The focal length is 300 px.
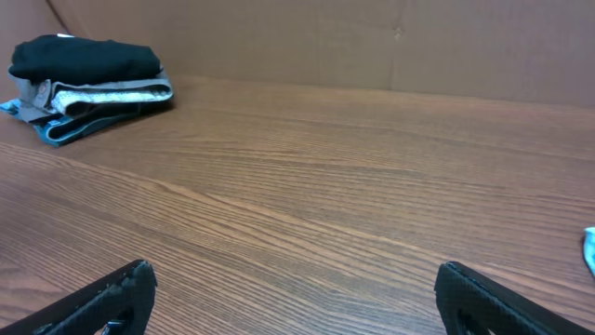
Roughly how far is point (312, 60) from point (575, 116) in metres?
0.449

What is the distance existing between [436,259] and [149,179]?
0.372 meters

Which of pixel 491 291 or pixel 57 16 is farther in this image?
pixel 57 16

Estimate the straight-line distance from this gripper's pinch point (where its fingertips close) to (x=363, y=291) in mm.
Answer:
191

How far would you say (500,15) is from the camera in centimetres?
46.3

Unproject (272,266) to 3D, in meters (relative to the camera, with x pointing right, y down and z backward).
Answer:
(-0.021, 0.096, -0.289)

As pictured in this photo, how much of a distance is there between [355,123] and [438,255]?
0.270 meters

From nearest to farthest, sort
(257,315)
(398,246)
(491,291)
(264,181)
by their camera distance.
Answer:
1. (491,291)
2. (257,315)
3. (398,246)
4. (264,181)

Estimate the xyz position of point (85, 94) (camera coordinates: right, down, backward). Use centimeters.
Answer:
(-36.4, -12.4, -51.8)

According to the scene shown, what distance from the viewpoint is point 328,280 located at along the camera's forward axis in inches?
10.70

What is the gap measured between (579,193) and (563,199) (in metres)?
0.024

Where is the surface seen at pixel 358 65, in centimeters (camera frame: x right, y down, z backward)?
(12.5, -19.7, -59.1)

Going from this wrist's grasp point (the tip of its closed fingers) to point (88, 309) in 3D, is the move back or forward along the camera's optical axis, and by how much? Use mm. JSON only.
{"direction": "back", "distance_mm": 29}

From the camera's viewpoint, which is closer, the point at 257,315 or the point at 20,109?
the point at 257,315

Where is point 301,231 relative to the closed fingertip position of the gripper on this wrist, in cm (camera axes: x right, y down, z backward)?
(0.8, 3.4, -22.7)

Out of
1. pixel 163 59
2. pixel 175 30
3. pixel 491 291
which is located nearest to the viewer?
pixel 491 291

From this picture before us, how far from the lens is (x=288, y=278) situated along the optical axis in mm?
277

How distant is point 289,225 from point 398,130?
0.816ft

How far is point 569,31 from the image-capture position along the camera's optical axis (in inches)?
17.44

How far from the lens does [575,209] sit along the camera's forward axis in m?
0.313

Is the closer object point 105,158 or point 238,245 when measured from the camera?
point 238,245

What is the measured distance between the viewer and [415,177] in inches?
14.84

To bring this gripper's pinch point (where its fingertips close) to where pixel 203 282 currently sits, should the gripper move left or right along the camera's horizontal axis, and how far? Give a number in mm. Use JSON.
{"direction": "left", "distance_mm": 86}

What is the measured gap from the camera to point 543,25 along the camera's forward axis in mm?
450

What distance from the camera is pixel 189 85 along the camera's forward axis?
0.722 m

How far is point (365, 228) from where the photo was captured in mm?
318

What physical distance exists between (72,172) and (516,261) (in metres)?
0.572
